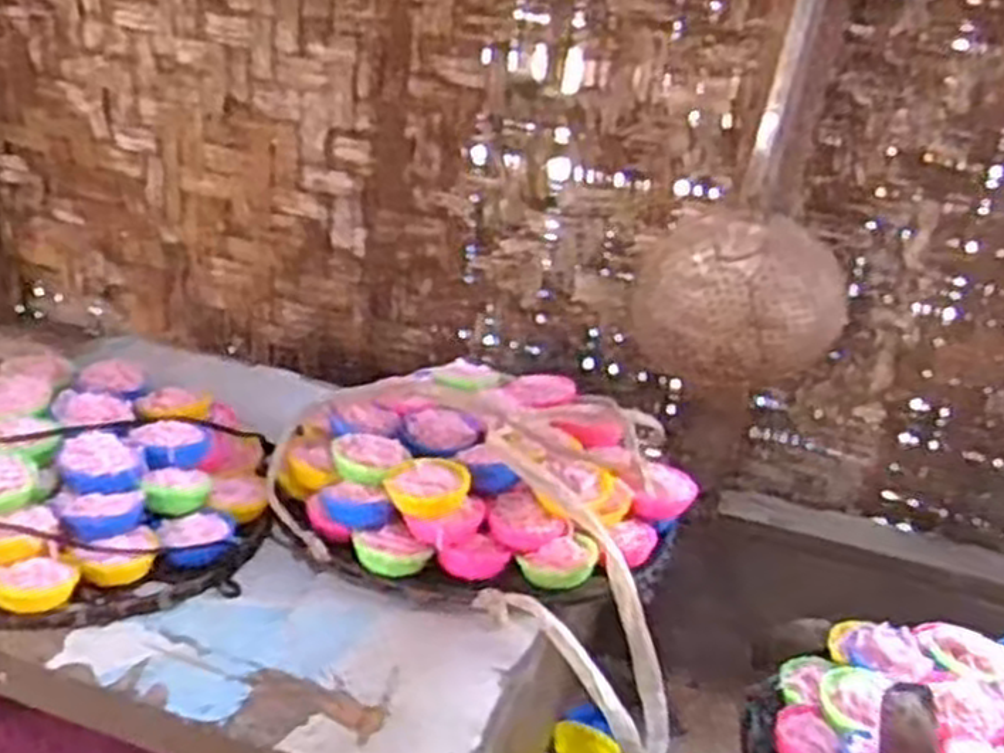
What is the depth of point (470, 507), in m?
0.85
